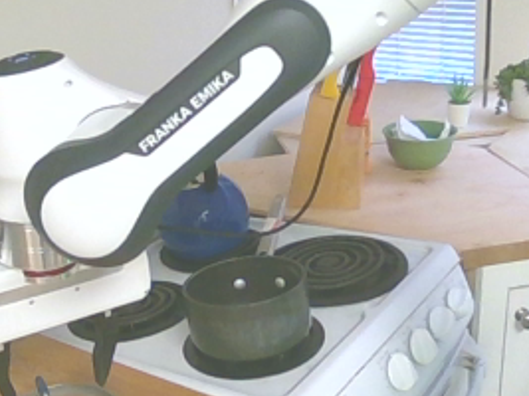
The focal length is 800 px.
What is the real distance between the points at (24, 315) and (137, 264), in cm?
11.6
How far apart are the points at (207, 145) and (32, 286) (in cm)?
26.8
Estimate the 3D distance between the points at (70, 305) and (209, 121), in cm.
29.3
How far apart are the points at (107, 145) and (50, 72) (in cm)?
11.9
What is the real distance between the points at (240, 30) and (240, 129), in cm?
6.6
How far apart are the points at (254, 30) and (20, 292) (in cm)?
34.4
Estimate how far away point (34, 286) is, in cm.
73.0
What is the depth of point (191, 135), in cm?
54.7
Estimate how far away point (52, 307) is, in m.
0.75
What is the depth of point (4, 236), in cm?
68.8
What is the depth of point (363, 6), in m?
0.54
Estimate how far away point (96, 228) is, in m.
0.57
